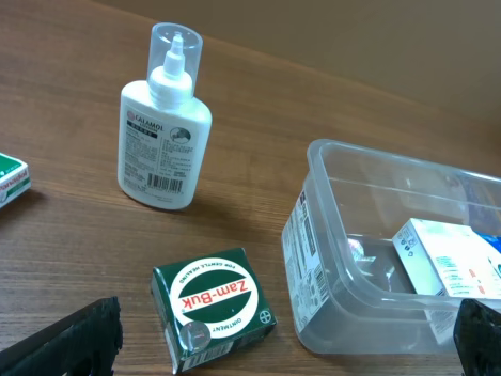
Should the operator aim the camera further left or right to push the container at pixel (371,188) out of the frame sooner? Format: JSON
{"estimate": "left"}
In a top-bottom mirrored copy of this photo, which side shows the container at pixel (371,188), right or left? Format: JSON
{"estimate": "right"}
